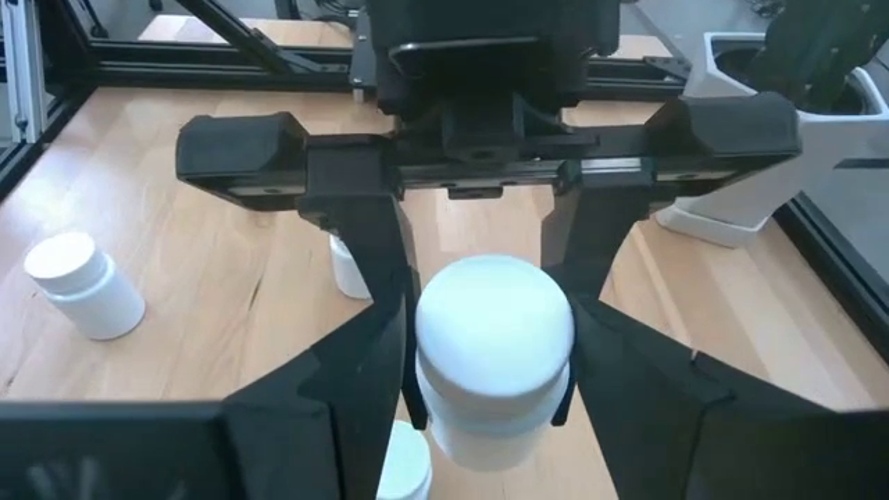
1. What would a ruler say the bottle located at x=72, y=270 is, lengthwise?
A ruler laid along the bottle located at x=72, y=270 would read about 7.5 cm.
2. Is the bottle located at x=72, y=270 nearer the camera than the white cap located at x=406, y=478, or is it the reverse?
Comparing the bottle located at x=72, y=270 with the white cap located at x=406, y=478, the nearer to the camera is the white cap.
